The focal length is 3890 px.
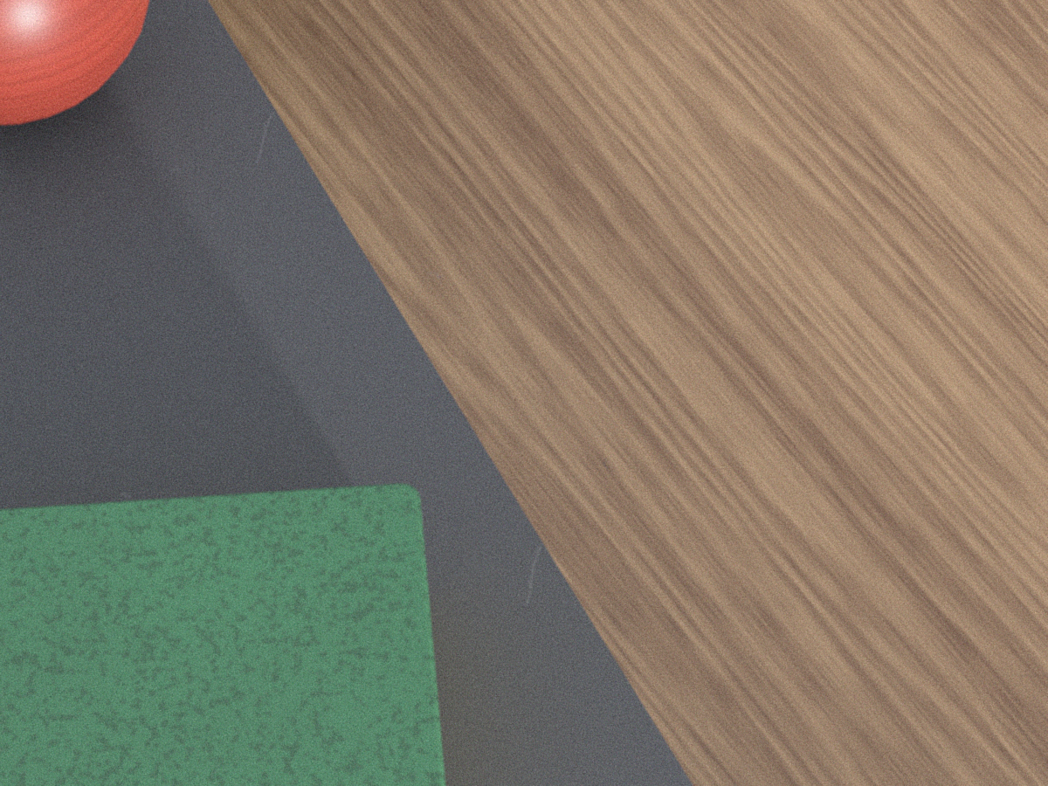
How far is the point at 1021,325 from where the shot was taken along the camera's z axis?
1039 mm

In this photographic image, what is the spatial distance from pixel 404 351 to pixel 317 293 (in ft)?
0.079

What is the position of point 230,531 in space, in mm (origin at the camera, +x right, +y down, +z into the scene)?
(-56, 27, 748)

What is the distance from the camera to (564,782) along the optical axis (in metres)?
0.761

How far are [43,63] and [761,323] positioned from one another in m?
0.283

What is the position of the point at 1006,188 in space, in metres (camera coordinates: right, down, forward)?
(0.132, -0.056, 1.065)

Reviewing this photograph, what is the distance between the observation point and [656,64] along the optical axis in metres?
1.088

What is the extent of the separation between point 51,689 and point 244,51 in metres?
0.392

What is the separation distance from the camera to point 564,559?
994mm

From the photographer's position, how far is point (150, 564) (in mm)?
743

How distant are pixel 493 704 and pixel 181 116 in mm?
164

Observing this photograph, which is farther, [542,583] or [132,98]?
[132,98]

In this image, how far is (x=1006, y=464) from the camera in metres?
1.013

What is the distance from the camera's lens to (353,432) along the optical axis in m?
0.808

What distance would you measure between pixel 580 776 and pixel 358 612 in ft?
0.194

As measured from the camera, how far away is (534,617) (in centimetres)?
78.3

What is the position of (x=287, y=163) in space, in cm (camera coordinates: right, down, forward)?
(-5.2, -5.0, 84.8)

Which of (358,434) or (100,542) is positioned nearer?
(100,542)

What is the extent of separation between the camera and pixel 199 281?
82.9 centimetres

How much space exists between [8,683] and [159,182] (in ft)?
0.507
